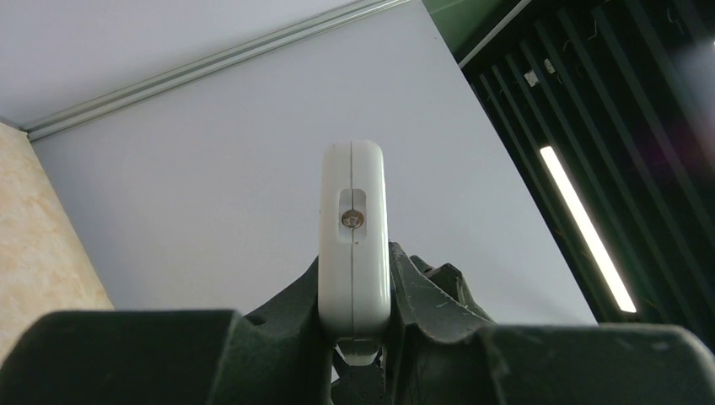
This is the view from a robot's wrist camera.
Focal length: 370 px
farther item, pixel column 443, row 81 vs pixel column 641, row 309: pixel column 641, row 309
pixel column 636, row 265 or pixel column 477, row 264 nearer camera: pixel column 477, row 264
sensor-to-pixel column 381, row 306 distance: 0.08 m
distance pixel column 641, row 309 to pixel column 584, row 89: 1.45 m
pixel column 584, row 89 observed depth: 1.95 m
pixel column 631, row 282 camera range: 2.27 m
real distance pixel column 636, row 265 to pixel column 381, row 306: 2.62 m
